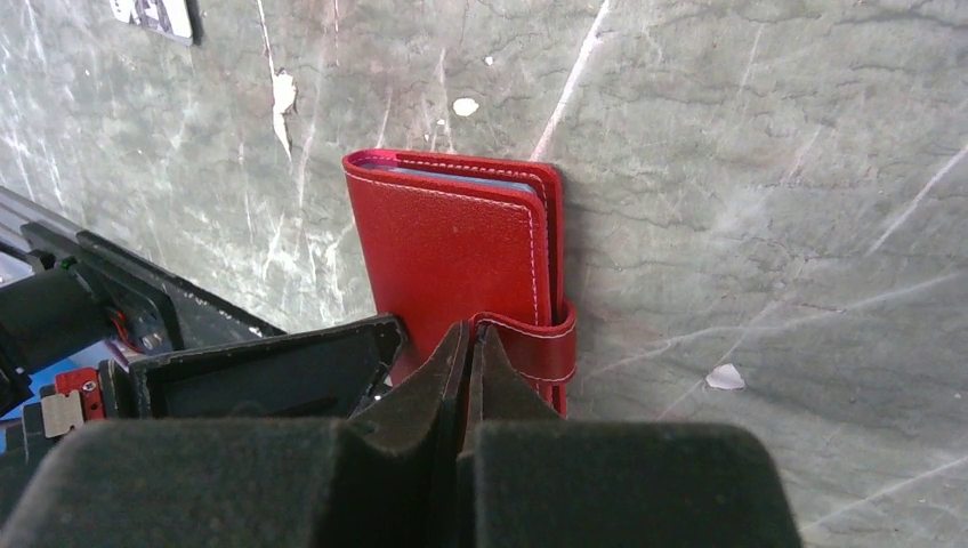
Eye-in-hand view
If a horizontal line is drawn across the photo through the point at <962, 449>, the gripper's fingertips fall above it.
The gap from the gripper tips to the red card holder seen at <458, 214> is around 1.4 in.
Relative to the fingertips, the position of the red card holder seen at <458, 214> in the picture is higher.
